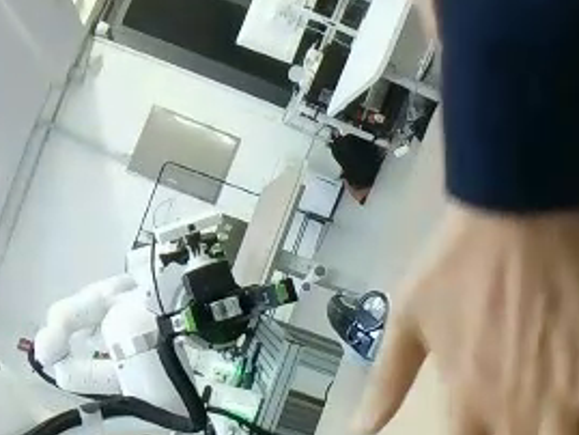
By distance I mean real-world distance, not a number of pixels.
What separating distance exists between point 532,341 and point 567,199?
0.217 feet

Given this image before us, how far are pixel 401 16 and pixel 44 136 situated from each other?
4715 millimetres

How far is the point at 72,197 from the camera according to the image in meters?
5.931

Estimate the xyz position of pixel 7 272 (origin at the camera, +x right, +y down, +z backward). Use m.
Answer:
(-2.204, 0.374, -5.814)

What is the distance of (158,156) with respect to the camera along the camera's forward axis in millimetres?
6028

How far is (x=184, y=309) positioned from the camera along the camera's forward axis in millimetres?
875

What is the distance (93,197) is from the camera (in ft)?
19.523

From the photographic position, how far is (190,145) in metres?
6.056

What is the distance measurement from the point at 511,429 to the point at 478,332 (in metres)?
0.050

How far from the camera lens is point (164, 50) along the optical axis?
6075mm

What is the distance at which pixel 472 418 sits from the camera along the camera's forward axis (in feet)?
1.158

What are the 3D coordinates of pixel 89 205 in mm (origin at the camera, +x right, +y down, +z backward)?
(-1556, -118, -5943)

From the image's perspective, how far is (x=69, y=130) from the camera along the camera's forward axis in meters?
5.954

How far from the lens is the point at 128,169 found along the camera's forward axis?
236.10 inches

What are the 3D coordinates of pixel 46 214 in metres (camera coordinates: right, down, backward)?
(-1.894, -0.062, -5.889)

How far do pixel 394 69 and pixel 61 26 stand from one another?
4.069 m
